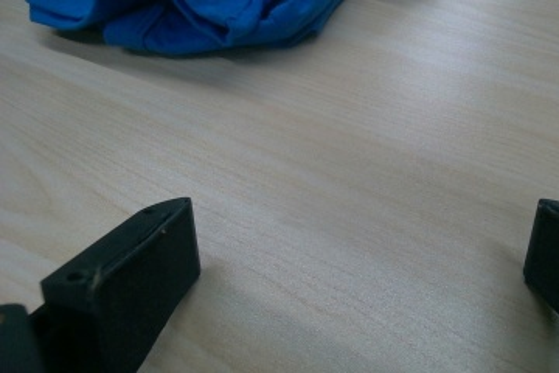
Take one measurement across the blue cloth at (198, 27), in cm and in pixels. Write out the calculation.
Actual size: about 11.8 cm
Edge pixels: (55, 27), (322, 27)
Size in pixels = 322 - 55 = 267 px
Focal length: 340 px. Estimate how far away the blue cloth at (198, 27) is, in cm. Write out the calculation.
Distance from the camera = focal length * actual size / size in pixels = 340 * 11.8 / 267 = 15.0 cm
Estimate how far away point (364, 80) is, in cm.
14.5
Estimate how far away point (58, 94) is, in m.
0.139
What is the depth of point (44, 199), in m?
0.110
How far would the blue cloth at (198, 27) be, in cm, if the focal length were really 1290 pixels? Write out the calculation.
Distance from the camera = focal length * actual size / size in pixels = 1290 * 11.8 / 267 = 57.0 cm
